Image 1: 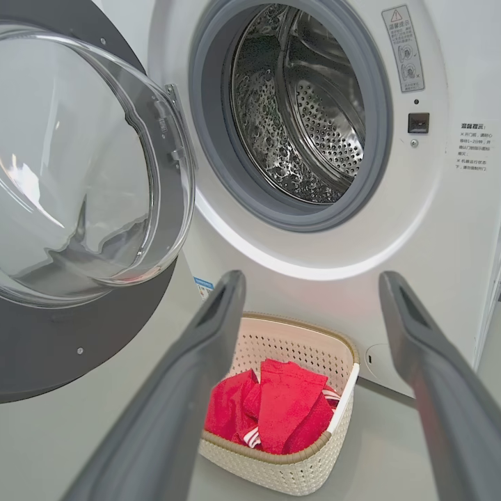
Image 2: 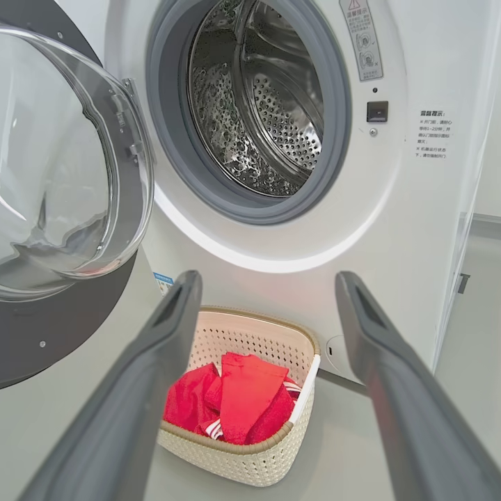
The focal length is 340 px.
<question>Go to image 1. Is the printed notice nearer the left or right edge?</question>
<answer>right</answer>
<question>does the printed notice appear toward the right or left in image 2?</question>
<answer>right</answer>
